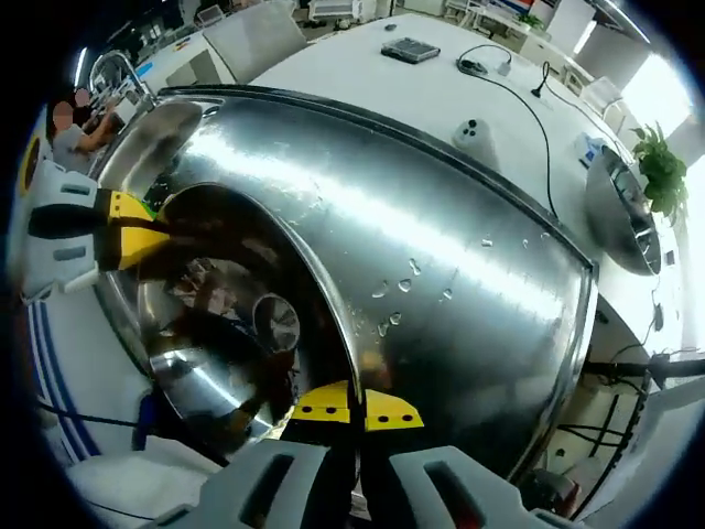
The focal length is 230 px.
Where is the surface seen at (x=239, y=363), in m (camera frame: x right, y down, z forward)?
(-0.088, 0.064, 0.138)

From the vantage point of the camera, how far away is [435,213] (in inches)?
9.38

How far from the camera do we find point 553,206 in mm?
306

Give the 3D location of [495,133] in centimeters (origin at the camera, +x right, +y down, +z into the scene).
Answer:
(25.2, -26.7, 34.0)

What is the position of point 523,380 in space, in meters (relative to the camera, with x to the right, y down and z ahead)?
(0.178, 0.122, 0.196)

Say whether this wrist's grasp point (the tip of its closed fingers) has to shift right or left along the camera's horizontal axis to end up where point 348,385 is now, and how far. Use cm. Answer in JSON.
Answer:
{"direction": "left", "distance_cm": 1.8}

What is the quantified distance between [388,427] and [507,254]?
0.24m

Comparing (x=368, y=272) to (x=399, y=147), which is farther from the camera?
(x=399, y=147)

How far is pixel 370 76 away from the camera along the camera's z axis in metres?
0.37

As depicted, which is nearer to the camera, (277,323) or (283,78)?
(277,323)

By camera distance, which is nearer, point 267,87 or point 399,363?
point 399,363

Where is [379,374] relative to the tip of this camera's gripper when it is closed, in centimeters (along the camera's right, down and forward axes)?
(0.2, 3.7, 6.8)

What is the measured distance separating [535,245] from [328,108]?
13.13 inches

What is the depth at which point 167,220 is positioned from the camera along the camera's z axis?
11.3 cm

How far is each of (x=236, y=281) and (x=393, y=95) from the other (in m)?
0.43

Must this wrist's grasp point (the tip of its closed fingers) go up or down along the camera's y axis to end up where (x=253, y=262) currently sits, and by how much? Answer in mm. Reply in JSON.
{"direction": "up", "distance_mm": 61}

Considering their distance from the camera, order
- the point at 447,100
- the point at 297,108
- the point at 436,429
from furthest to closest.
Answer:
the point at 447,100 → the point at 297,108 → the point at 436,429

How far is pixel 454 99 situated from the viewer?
360 mm

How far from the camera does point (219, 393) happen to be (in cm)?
12.9

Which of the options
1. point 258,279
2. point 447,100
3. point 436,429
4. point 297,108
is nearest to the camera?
point 258,279

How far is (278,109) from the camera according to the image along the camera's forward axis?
0.28m

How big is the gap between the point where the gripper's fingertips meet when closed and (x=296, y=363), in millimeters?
52

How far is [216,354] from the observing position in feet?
0.46

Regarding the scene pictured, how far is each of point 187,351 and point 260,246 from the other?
11.1cm

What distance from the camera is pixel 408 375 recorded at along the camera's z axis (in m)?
0.20

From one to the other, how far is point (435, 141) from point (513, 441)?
0.38 m

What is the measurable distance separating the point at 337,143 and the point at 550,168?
16.88 inches
